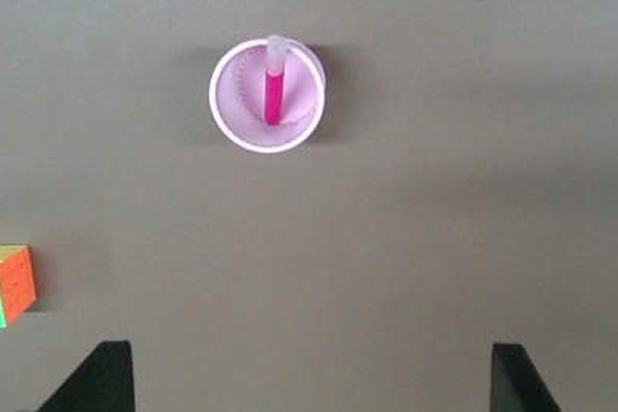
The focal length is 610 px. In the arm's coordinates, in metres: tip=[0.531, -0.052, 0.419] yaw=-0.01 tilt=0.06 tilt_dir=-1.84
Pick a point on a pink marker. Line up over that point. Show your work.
Pink marker: at (275, 44)
Where the gripper would land: (348, 149)
Error right in the image ~ -0.050 m
Error up in the image ~ 0.098 m
Image right, in the arm's axes = (cos(yaw), sin(yaw)) = (cos(-0.01), sin(-0.01)) = (1.000, -0.010)
Image up, in the arm's axes = (-sin(yaw), cos(yaw)) = (0.010, 1.000)
Move = error right * image right + error up * image up = -0.050 * (1.000, -0.010) + 0.098 * (0.010, 1.000) = (-0.049, 0.099) m
Target = tip + move = (0.531, -0.052) + (-0.049, 0.099) = (0.482, 0.047) m
Length of the move = sqrt((-0.049)**2 + 0.099**2) = 0.110 m
Already lined up (within 0.02 m)? 0.110 >= 0.02, so no
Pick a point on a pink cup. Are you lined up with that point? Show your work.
Pink cup: at (227, 84)
Where the gripper would land: (348, 149)
Error right in the image ~ -0.101 m
Error up in the image ~ 0.067 m
Image right, in the arm's axes = (cos(yaw), sin(yaw)) = (cos(-0.01), sin(-0.01)) = (1.000, -0.010)
Image up, in the arm's axes = (-sin(yaw), cos(yaw)) = (0.010, 1.000)
Move = error right * image right + error up * image up = -0.101 * (1.000, -0.010) + 0.067 * (0.010, 1.000) = (-0.100, 0.068) m
Target = tip + move = (0.531, -0.052) + (-0.100, 0.068) = (0.431, 0.016) m
Length of the move = sqrt((-0.100)**2 + 0.068**2) = 0.121 m
Lined up (within 0.02 m)? 0.121 >= 0.02, so no
